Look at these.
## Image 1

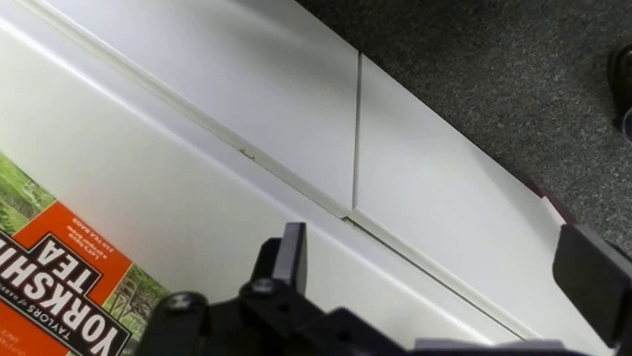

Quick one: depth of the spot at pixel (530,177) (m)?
About 1.337 metres
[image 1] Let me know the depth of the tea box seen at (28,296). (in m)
About 0.294 metres
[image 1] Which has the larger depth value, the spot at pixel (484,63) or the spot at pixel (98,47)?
The spot at pixel (484,63)
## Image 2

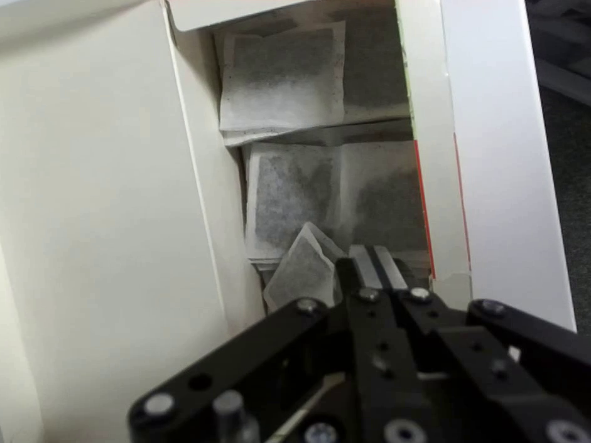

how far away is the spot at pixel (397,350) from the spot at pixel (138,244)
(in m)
About 0.193 metres
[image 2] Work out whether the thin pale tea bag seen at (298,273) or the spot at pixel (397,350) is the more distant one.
The thin pale tea bag seen at (298,273)
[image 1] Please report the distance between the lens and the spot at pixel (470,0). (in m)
About 1.166 metres
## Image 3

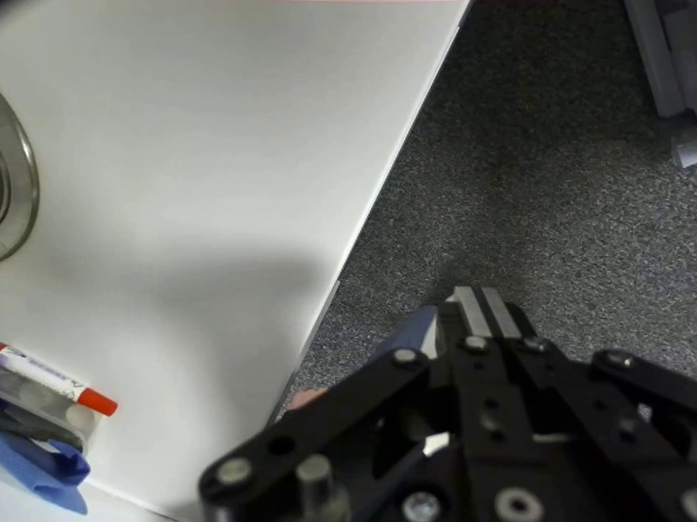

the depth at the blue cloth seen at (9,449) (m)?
About 0.503 metres
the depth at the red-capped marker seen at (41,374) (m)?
About 0.579 metres
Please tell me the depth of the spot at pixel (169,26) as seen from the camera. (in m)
About 0.440 metres
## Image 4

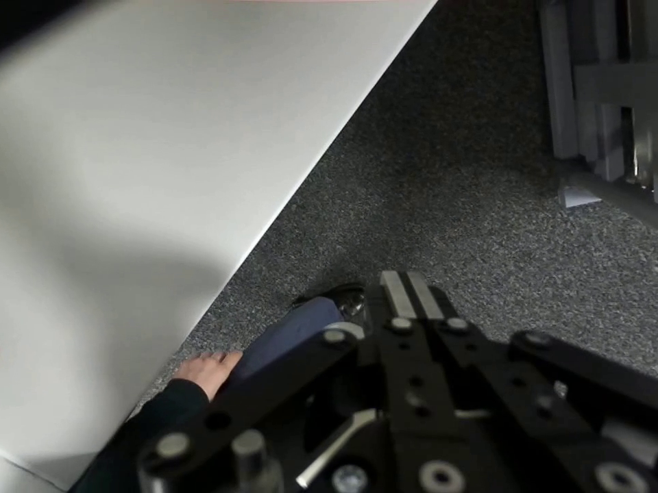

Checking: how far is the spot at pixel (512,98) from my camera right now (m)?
About 1.312 metres
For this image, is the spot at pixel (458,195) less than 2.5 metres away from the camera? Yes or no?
Yes
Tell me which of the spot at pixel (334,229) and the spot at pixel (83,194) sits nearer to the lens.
The spot at pixel (83,194)
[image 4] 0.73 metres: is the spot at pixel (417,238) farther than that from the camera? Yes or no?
Yes
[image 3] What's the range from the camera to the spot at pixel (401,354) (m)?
About 0.119 metres
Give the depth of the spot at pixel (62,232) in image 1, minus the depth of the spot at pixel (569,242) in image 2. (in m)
-0.930 metres
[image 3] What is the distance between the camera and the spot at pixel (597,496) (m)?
About 0.084 metres
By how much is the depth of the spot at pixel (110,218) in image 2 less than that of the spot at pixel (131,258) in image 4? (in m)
0.215 metres
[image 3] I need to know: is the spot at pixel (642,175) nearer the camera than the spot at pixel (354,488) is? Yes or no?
No
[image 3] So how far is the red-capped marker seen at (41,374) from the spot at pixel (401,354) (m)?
About 0.576 metres
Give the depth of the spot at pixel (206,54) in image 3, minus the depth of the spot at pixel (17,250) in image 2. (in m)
0.175 metres
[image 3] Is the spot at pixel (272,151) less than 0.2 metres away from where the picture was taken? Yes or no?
No
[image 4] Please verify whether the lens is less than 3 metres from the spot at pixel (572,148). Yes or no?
Yes
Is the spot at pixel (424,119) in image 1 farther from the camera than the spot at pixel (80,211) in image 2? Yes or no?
Yes
